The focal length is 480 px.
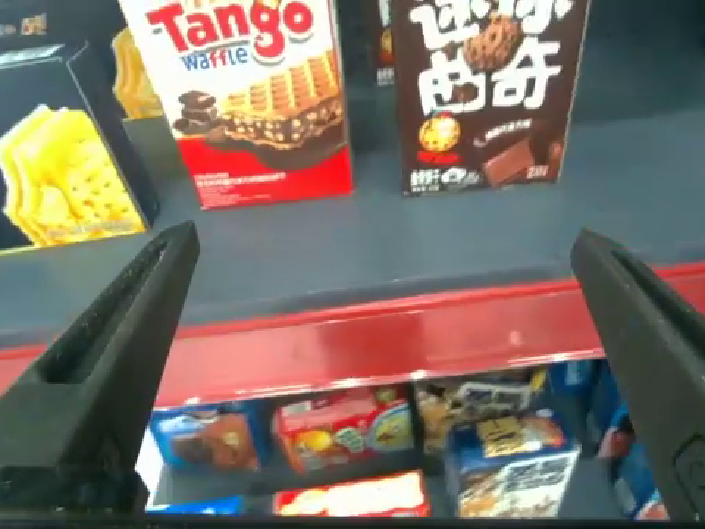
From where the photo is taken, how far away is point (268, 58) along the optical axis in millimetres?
244

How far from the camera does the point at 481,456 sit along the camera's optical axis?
441 mm

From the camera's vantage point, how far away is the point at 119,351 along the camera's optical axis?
83mm

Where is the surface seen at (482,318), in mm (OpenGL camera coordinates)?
(62, -26, -229)

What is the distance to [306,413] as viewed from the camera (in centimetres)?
56.3

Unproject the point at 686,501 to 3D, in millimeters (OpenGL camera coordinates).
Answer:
(57, -40, -81)

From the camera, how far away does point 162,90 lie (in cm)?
25.6

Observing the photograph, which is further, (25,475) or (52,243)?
(52,243)

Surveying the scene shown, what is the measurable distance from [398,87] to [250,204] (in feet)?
0.382

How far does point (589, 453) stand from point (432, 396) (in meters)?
0.217

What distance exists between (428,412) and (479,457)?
0.360 ft

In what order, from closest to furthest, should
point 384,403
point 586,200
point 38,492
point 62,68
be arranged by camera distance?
1. point 38,492
2. point 62,68
3. point 586,200
4. point 384,403

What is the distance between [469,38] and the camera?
0.759ft

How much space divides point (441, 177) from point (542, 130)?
0.059 m

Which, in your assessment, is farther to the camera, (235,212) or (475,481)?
(475,481)

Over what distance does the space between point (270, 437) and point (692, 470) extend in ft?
1.966

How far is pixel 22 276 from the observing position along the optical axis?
0.276m

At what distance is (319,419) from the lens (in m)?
0.558

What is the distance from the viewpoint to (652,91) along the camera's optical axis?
35.7 cm

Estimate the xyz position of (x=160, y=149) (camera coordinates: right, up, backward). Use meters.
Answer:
(-0.150, 0.090, -0.374)

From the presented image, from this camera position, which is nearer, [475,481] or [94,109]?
[94,109]

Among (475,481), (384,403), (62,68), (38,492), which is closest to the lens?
(38,492)

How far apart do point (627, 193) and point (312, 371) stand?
0.655ft
